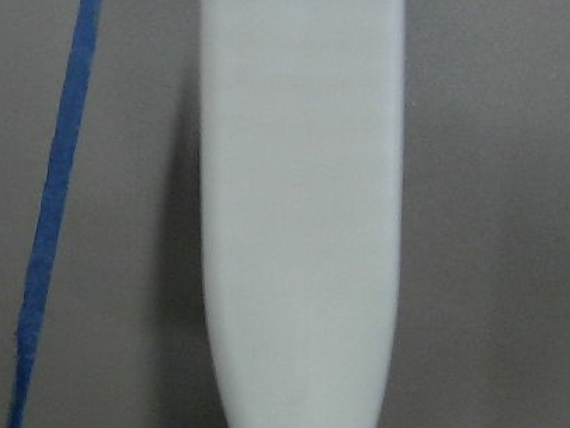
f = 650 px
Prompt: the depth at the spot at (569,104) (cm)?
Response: 25.9cm.

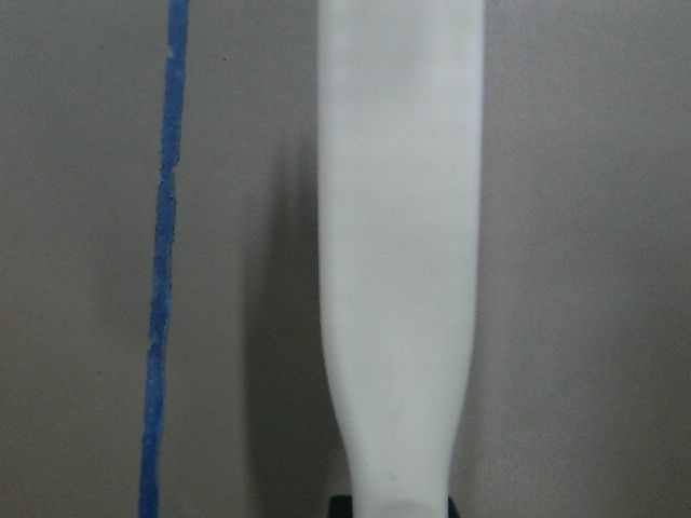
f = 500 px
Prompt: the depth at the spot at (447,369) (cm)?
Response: 11.3cm.

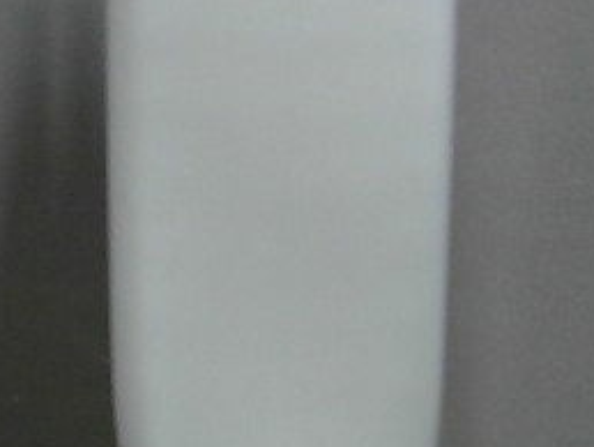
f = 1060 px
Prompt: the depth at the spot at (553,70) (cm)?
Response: 25.2cm.

